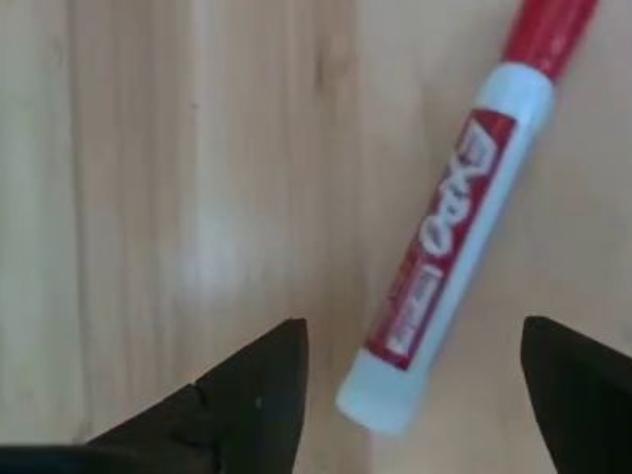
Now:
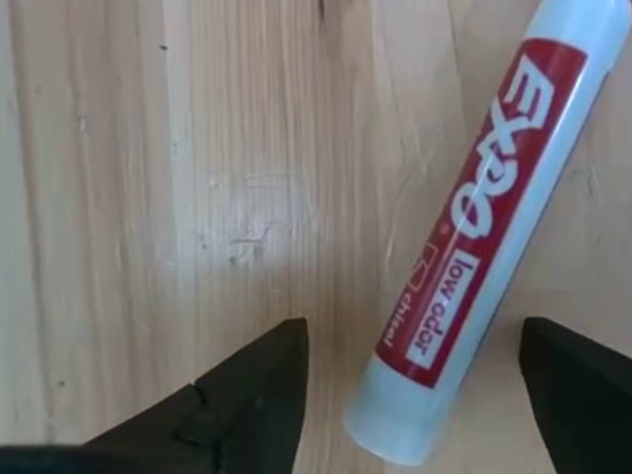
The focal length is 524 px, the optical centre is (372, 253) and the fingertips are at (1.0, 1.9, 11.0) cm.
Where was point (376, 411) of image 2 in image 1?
[364, 390]
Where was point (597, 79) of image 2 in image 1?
[527, 140]
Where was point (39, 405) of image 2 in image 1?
[80, 398]
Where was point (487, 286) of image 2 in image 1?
[448, 291]
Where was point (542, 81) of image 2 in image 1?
[487, 140]
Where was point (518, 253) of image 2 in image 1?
[469, 265]
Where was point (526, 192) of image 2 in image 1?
[473, 219]
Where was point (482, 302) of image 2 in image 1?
[445, 303]
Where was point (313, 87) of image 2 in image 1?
[312, 139]
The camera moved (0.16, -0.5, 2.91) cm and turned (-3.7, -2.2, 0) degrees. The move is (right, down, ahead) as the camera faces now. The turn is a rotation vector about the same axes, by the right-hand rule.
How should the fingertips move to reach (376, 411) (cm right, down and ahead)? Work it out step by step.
Match in image 1: (364, 390)
Lens distortion: small
Corrected for the turn = (364, 390) rotated by (3.7, 2.2, 0) degrees = (384, 354)
Shift in y = 354 − 411 = -57 px
Pixels from centre = 354 − 253 = 101 px
Depth = (focal length × move down − pixels from centre × move ahead) ÷ shift = (524 × (-0.5) − 101 × 2.91) ÷ (-57) = (-262 − 293.91) ÷ (-57) = -555.91 ÷ (-57) = 9.8 cm
Right of the camera = (x − centre x) × depth ÷ focal length = (376 − 372) × 9.8 ÷ 524 = 0.1 cm
Down from the camera = (y − centre y) × depth ÷ focal length = (411 − 253) × 9.8 ÷ 524 = 3.0 cm
Offset = (right, down, depth) − fingertips = (0.1, 3.0, 9.8) − (1.0, 1.9, 11.0) = (-0.9, 1.1, -1.2) cm
Between the fingers? yes
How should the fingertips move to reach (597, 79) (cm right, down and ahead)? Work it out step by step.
Match in image 1: (527, 140)
Lens distortion: small
Corrected for the turn = (527, 140) rotated by (3.7, 2.2, 0) degrees = (552, 102)
Shift in x = 552 − 597 = -45 px
Pixels from centre = 552 − 372 = 180 px
Depth = (focal length × move right − pixels from centre × move ahead) ÷ shift = (524 × 0.16 − 180 × 2.91) ÷ (-45) = (83.84 − 523.8) ÷ (-45) = -439.96 ÷ (-45) = 9.8 cm
Right of the camera = (x − centre x) × depth ÷ focal length = (597 − 372) × 9.8 ÷ 524 = 4.2 cm
Down from the camera = (y − centre y) × depth ÷ focal length = (79 − 253) × 9.8 ÷ 524 = -3.3 cm
Offset = (right, down, depth) − fingertips = (4.2, -3.3, 9.8) − (1.0, 1.9, 11.0) = (3.2, -5.2, -1.2) cm
Between the fingers? no
